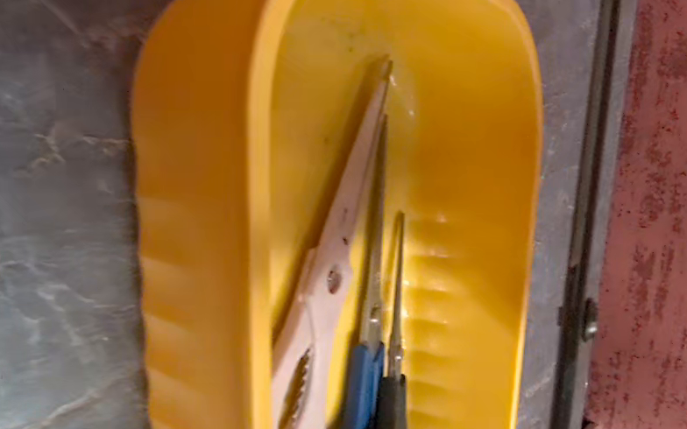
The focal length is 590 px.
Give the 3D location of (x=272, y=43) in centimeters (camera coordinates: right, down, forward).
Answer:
(-1.3, -3.2, 13.6)

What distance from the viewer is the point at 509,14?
8.62 inches

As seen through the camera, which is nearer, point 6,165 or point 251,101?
point 251,101

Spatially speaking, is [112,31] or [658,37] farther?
[658,37]

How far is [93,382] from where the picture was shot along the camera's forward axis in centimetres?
18.2

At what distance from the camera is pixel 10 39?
16.4 cm

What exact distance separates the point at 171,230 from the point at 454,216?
151 mm

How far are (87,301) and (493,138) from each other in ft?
0.563

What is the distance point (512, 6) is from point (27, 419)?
0.196 meters

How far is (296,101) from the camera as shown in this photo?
232mm

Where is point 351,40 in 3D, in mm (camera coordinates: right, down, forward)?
(6, -61, 248)

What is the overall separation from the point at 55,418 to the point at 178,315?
0.046m

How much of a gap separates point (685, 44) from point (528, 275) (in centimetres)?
46.3

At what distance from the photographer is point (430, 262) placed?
29.0cm

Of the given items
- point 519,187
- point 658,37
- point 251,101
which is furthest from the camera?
point 658,37

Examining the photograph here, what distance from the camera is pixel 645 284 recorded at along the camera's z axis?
61.7cm

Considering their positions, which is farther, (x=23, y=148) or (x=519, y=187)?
(x=519, y=187)

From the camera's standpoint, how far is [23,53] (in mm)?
166

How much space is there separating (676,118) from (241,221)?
23.51 inches

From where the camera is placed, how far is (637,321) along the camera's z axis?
0.623 metres

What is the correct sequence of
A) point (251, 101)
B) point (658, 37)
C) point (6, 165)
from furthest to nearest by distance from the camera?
point (658, 37) > point (6, 165) > point (251, 101)

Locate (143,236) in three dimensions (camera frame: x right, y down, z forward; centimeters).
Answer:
(-5.5, 0.8, 18.1)

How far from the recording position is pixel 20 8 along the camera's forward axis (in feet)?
0.544
